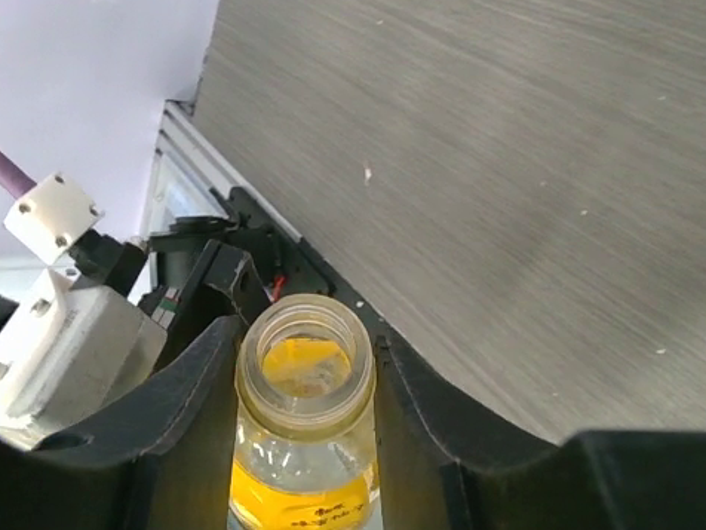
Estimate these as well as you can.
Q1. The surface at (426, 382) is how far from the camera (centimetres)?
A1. 10.2

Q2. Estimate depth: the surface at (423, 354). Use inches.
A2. 19.1

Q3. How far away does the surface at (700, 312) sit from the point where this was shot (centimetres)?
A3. 33.4

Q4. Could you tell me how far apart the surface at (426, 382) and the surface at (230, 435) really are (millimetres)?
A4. 45

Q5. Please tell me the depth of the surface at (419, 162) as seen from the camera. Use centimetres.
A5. 47.2

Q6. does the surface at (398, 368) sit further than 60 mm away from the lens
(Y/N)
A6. Y

